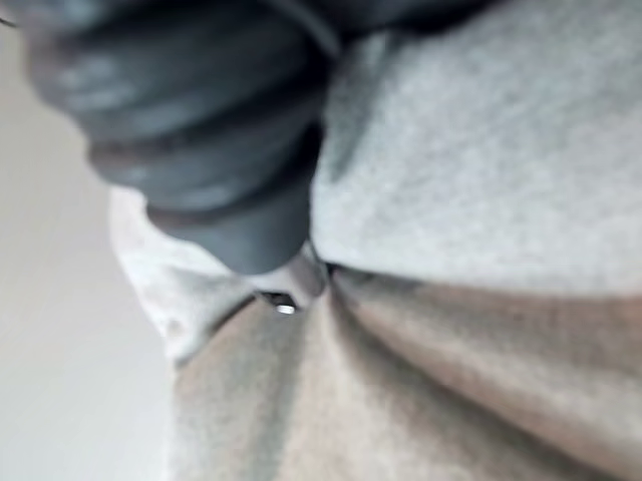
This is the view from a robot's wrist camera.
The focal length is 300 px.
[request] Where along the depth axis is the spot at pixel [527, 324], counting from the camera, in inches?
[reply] Its depth is about 2.6 in.
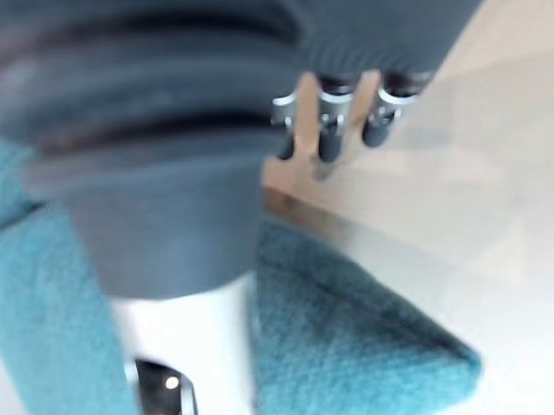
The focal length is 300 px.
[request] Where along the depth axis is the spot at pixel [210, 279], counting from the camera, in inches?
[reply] Its depth is about 2.4 in.
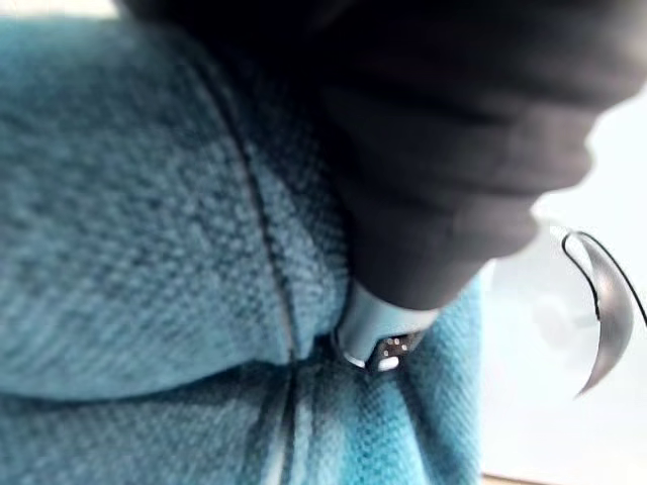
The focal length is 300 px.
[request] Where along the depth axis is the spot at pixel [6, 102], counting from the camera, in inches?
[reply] Its depth is about 1.9 in.
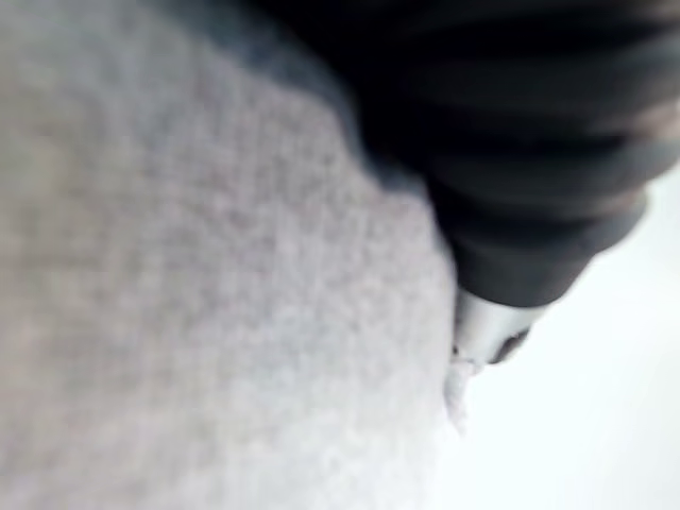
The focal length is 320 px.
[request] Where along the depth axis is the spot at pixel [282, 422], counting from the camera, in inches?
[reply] Its depth is about 3.0 in.
